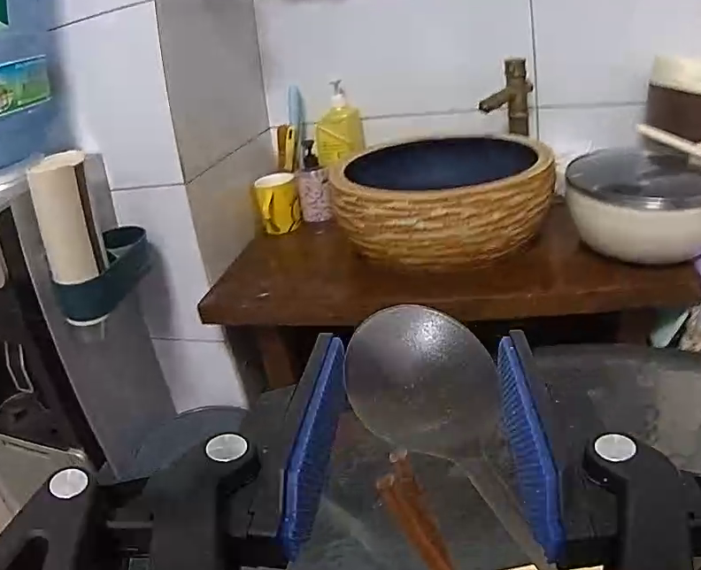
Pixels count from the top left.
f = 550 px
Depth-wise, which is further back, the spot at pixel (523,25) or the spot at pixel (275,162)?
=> The spot at pixel (275,162)
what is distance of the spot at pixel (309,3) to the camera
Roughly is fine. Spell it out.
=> One hundred four centimetres
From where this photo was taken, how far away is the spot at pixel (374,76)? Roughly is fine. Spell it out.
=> One hundred nine centimetres
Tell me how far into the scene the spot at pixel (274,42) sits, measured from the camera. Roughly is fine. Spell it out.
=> One hundred ten centimetres
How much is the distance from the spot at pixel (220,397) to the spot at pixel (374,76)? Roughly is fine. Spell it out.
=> Seventy-four centimetres
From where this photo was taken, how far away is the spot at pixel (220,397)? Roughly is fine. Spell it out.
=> One hundred five centimetres
